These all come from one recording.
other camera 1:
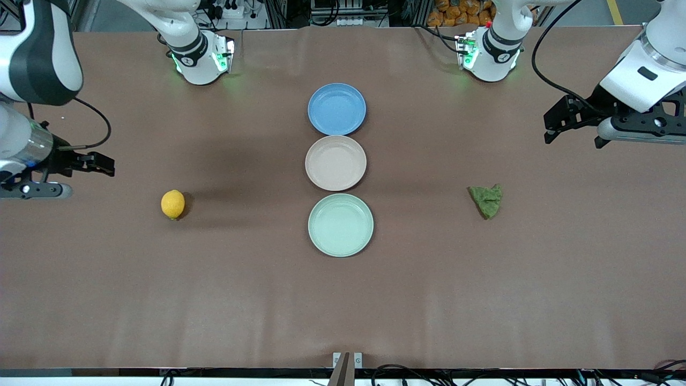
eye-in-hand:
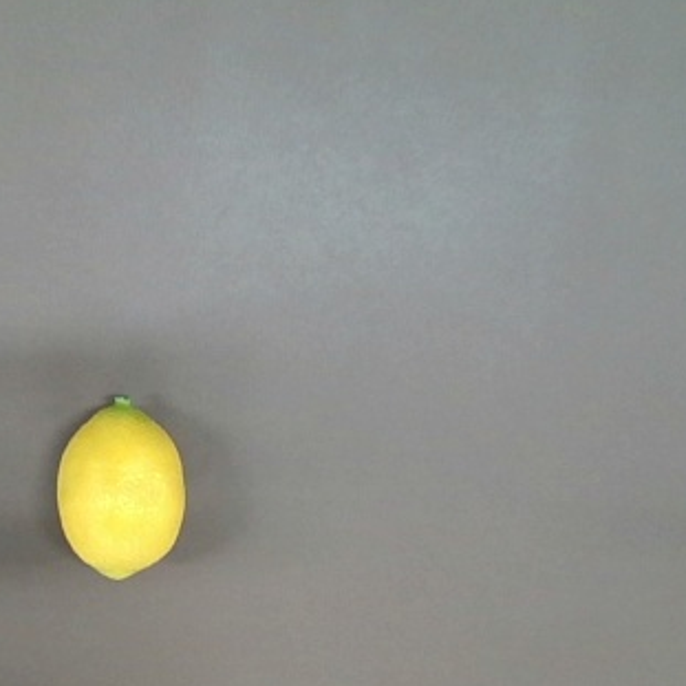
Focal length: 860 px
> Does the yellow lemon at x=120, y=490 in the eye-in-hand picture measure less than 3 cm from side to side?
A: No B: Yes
A
